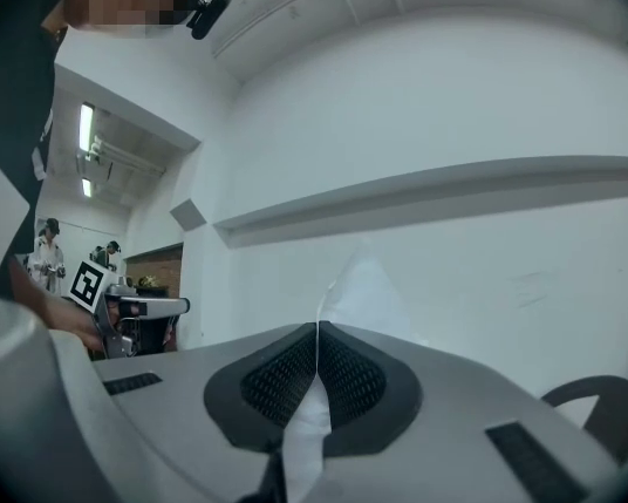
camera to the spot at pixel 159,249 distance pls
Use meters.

1.810 meters

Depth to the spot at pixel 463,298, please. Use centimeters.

54.5 centimeters

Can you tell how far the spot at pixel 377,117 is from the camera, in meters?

0.629 meters

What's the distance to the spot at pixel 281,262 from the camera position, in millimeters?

985 millimeters

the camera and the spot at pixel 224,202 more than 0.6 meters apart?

yes

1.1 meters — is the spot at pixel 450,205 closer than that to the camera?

yes

